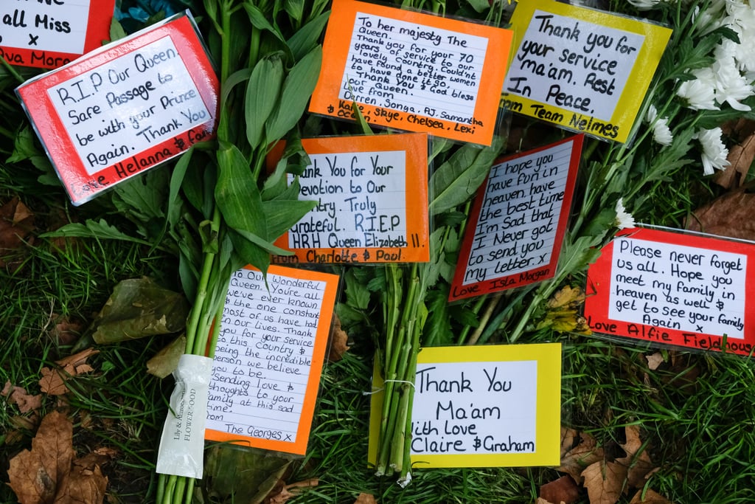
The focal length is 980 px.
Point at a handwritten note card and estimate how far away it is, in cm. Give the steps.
Pixel: (124, 106)
Edges: (47, 150), (209, 60)
Size in the image = √((209 - 47)² + (150 - 60)²) = 185 px
Physical size ≈ 19.8 cm
Distance from the camera = focal length · physical size / size in the image = 980 · 19.8 / 185 = 104.9 cm
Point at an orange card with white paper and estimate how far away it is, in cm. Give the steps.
Pixel: (270, 358)
Edges: (250, 446), (290, 269)
Size in the image = √((290 - 250)² + (446 - 269)²) = 181 px
Physical size ≈ 20.2 cm
Distance from the camera = focal length · physical size / size in the image = 980 · 20.2 / 181 = 109.4 cm
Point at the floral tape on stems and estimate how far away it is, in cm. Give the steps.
Pixel: (186, 418)
Edges: (177, 474), (196, 355)
Size in the image = √((196 - 177)² + (474 - 355)²) = 121 px
Physical size ≈ 12.7 cm
Distance from the camera = focal length · physical size / size in the image = 980 · 12.7 / 121 = 102.9 cm
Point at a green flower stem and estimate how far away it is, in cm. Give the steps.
Pixel: (399, 367)
Edges: (391, 468), (413, 263)
Size in the image = √((413 - 391)² + (468 - 263)²) = 206 px
Physical size ≈ 22.4 cm
Distance from the camera = focal length · physical size / size in the image = 980 · 22.4 / 206 = 106.6 cm
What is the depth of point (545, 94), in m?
1.121
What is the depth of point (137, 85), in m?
1.047
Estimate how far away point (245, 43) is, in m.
1.045
